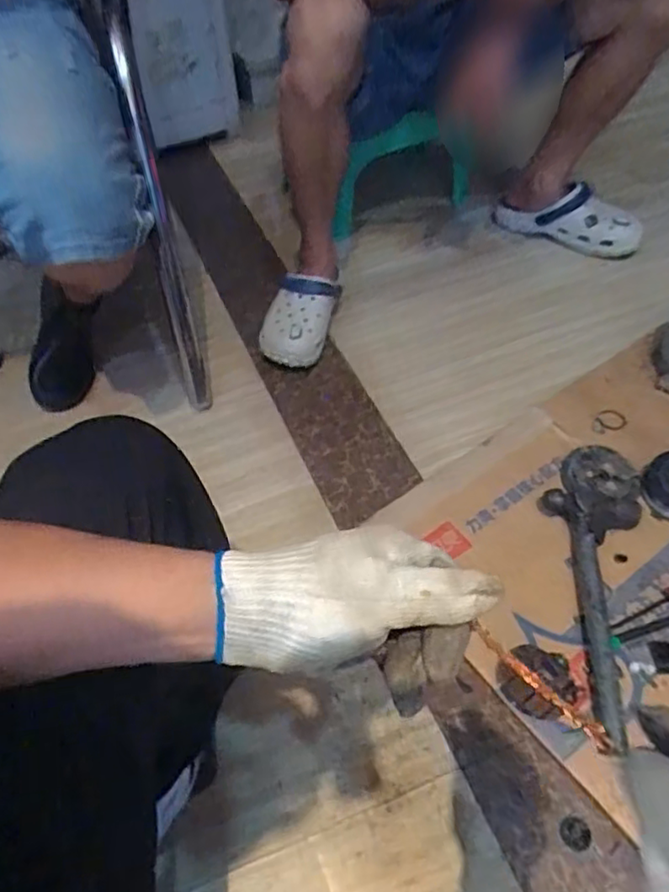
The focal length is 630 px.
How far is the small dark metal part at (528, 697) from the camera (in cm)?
71.5
